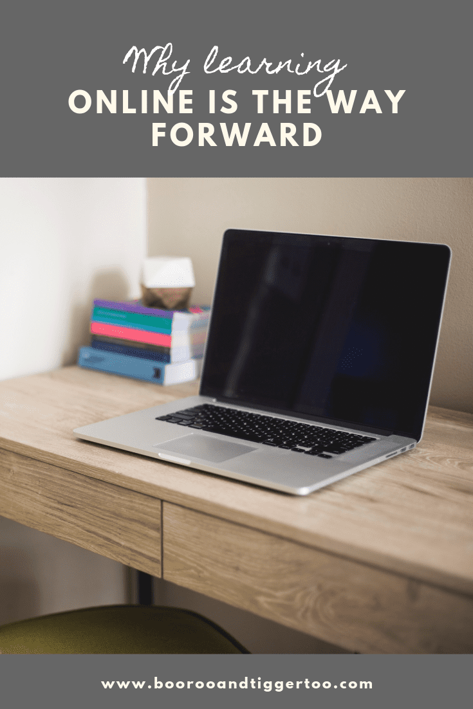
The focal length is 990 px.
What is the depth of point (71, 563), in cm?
165.1
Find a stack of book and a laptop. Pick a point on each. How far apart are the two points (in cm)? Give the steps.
Stack of book: at (146, 341), depth ≈ 155.2 cm
Laptop: at (304, 362), depth ≈ 136.6 cm
Offset in the image plane ≈ 23.6 cm
Depth offset = 155.2 - 136.6 = 18.6 cm
Distance = sqrt(offset in the image plane^2 + depth offset^2) = sqrt(23.6^2 + 18.6^2) = 30.0 cm
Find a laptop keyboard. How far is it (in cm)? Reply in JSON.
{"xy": [267, 431], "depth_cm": 129.6}
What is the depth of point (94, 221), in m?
1.629
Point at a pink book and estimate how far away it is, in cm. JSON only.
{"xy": [130, 334], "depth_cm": 156.6}
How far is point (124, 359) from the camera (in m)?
1.558
